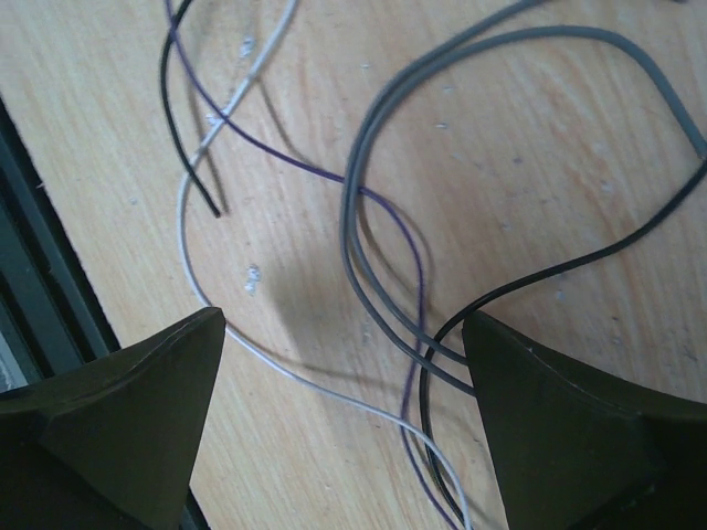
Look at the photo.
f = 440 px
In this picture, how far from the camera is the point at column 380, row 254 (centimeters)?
Roughly 15.8 cm
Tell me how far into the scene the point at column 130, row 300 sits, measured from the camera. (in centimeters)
Roughly 19.2 cm
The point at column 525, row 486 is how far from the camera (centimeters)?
Roughly 9.8 cm
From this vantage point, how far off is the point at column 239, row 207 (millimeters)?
Roughly 168 mm
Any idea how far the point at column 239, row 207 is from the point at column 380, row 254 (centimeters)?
Roughly 5.8 cm
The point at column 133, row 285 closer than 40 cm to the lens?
Yes
